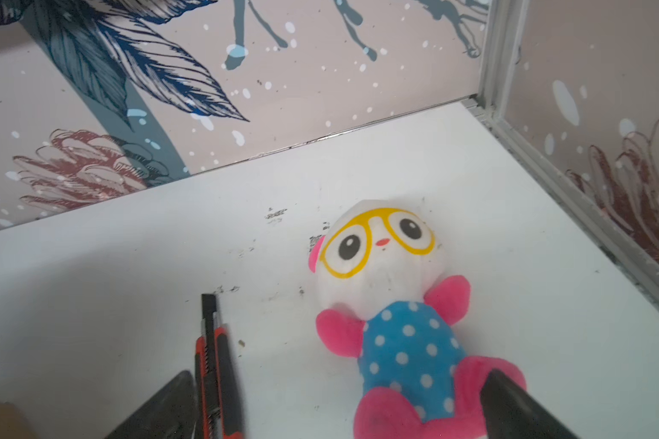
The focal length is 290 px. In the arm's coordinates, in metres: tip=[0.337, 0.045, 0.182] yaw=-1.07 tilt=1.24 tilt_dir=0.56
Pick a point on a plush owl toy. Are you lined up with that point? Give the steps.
Plush owl toy: at (391, 301)
Going straight down, the gripper lands at: (366, 438)
Offset right in the image ~ 0.024 m
Offset up in the image ~ 0.081 m
Image right, in the arm's axes = (cos(yaw), sin(yaw)) = (cos(-1.07), sin(-1.07)) = (0.480, -0.877)
Image up, in the arm's axes = (-sin(yaw), cos(yaw)) = (0.877, 0.480)
Move = offset right * image right + offset up * image up = 0.024 * (0.480, -0.877) + 0.081 * (0.877, 0.480) = (0.083, 0.018) m
Goal = tip + move = (0.337, 0.045) + (0.083, 0.018) = (0.420, 0.063) m
Distance to move = sqrt(0.083**2 + 0.018**2) = 0.085 m
Lined up (within 0.02 m)? 0.085 >= 0.02, so no
